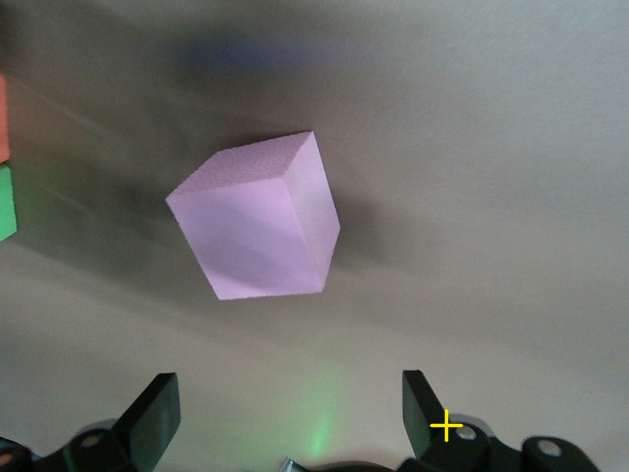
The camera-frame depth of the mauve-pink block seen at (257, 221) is 0.17 m.
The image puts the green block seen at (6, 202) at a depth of 0.27 m.
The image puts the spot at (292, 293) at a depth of 0.19 m.
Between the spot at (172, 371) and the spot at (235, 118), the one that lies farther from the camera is the spot at (172, 371).
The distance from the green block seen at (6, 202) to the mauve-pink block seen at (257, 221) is 0.22 m.
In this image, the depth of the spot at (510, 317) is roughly 0.24 m.
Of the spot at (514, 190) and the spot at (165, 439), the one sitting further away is the spot at (514, 190).
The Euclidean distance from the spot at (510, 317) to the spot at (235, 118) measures 0.21 m.
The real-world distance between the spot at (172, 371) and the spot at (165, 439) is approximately 0.23 m.
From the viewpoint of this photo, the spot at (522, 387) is 0.27 m away.
